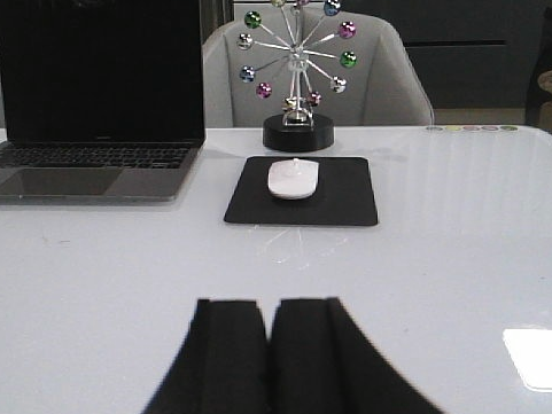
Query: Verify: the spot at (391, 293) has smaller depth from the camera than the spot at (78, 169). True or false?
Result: True.
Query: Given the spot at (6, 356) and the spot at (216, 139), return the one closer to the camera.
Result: The spot at (6, 356).
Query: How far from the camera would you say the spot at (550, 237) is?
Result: 55.9 cm.
